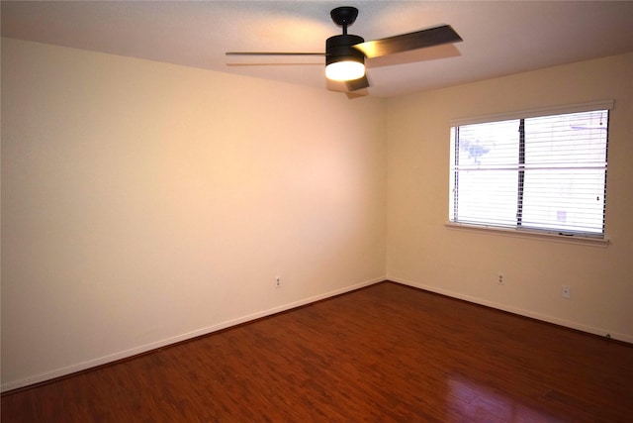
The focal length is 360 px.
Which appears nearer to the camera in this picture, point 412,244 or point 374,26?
point 374,26

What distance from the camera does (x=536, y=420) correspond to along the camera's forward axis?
223 centimetres

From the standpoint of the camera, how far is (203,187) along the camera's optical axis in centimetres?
336

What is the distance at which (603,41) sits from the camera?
2721 mm

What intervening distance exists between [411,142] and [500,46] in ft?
6.33

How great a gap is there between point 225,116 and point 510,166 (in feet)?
9.79

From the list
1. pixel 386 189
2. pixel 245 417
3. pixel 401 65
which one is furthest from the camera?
pixel 386 189

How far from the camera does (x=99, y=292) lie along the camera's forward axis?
9.47 feet

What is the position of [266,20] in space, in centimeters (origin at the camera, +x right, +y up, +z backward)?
(-31, 119, -224)

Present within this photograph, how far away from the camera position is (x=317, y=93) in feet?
13.5

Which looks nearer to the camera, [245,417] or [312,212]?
[245,417]

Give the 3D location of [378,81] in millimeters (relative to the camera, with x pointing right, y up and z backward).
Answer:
(663, 1389, -3863)

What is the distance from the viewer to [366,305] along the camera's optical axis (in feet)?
13.8

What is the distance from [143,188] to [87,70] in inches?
38.2

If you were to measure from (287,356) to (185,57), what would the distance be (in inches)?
103

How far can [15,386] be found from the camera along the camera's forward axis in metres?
2.57

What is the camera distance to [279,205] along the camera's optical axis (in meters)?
3.90

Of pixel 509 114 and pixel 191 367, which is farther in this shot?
pixel 509 114

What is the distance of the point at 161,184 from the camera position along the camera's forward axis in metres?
3.13

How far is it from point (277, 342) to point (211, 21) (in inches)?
103

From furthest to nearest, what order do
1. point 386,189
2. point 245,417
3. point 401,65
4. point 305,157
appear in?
point 386,189, point 305,157, point 401,65, point 245,417

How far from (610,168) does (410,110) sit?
2.21m

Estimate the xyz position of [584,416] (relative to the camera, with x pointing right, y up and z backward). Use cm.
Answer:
(167, -128, -225)
